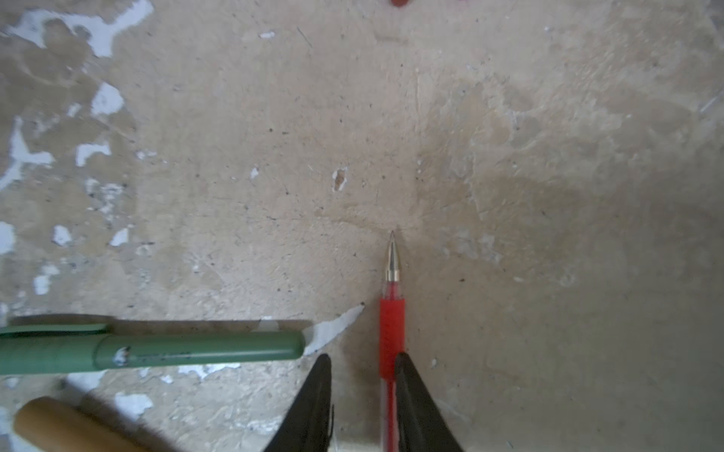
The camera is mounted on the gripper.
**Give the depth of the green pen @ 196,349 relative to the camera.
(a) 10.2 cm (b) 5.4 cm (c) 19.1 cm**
(a) 10.2 cm

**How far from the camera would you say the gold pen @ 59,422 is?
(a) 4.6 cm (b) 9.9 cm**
(b) 9.9 cm

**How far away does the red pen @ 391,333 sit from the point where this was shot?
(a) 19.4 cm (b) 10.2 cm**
(b) 10.2 cm

